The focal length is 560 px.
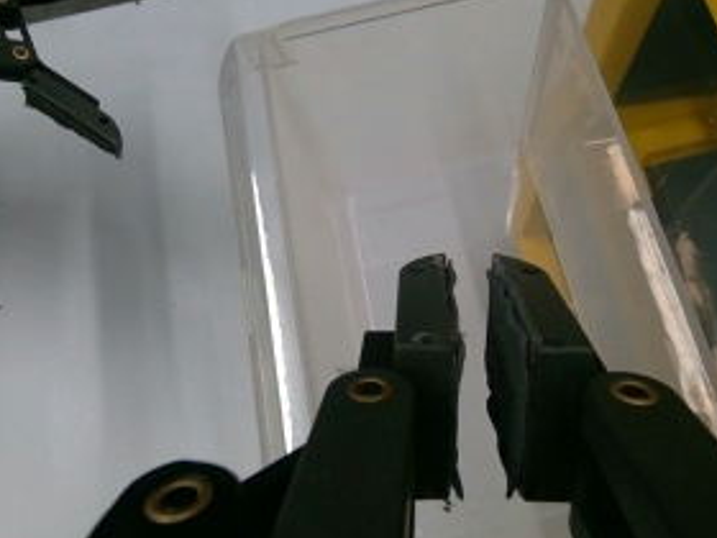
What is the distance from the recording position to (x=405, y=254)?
1.041ft

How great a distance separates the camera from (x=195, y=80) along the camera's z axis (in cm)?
37.6

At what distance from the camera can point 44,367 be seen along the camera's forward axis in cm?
32.4

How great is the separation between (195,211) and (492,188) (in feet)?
0.58

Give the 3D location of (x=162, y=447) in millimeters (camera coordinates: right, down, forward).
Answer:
(-101, 93, 302)

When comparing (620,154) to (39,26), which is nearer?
(620,154)

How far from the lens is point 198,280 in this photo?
330 mm

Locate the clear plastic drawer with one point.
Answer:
(382, 144)

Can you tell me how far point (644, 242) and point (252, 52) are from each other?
0.310 feet

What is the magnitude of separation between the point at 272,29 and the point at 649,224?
9.3 cm

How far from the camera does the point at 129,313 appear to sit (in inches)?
12.94

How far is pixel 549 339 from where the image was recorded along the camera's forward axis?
0.07 metres

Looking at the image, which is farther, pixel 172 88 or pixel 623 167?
pixel 172 88

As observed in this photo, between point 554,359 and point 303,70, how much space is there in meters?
0.10

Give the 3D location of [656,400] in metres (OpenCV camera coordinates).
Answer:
(0.036, 0.016, 0.065)

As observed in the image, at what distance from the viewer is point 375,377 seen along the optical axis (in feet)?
0.23

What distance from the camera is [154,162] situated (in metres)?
0.36

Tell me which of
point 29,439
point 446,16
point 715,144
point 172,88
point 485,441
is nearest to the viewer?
point 446,16
